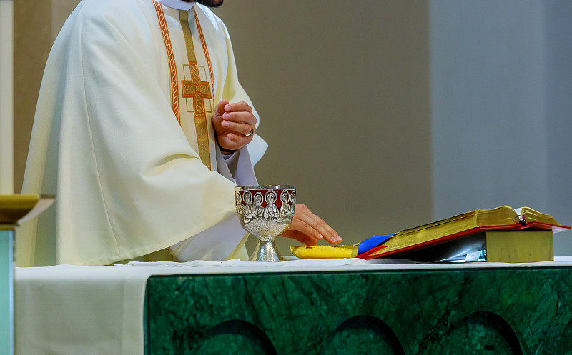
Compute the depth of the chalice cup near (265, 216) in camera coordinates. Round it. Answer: 2.3 meters
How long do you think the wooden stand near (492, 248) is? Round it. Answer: 0.3 meters
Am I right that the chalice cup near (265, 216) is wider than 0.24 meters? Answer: no
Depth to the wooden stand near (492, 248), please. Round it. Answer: 2.3 meters
